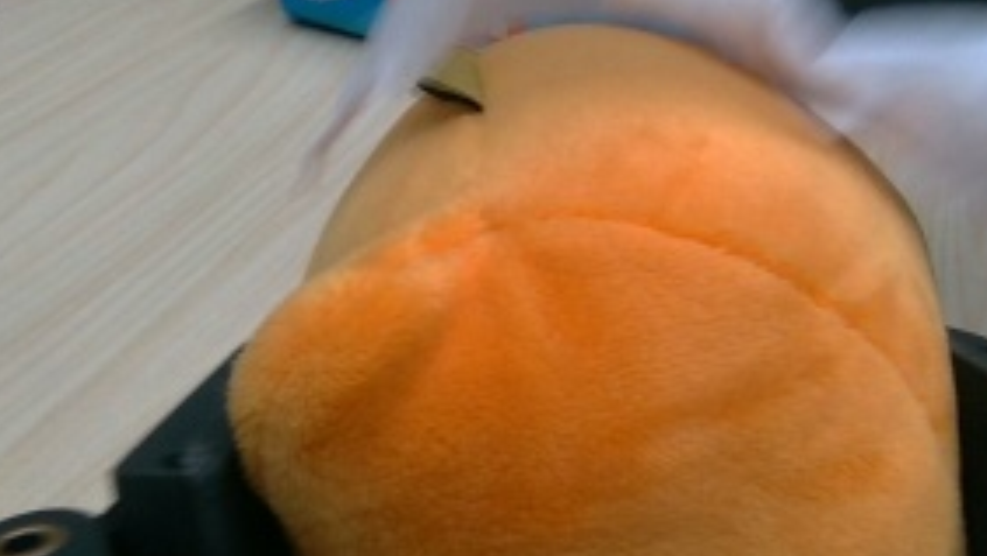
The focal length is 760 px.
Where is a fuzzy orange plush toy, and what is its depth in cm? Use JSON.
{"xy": [593, 386], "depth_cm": 6.1}
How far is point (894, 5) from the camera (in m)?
0.09
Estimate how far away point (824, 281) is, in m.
0.07
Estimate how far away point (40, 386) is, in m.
0.20
